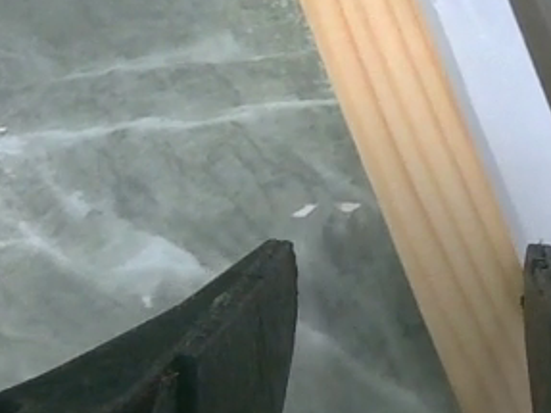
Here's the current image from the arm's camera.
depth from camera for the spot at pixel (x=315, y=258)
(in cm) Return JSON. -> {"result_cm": 16.9}
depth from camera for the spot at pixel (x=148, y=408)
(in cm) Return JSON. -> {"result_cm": 8.2}
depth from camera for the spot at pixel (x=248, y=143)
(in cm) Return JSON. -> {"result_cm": 16.9}
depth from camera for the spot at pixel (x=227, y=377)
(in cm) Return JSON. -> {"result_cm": 10.5}
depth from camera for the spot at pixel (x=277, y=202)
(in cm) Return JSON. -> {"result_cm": 16.9}
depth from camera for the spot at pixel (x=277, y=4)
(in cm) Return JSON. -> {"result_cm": 16.6}
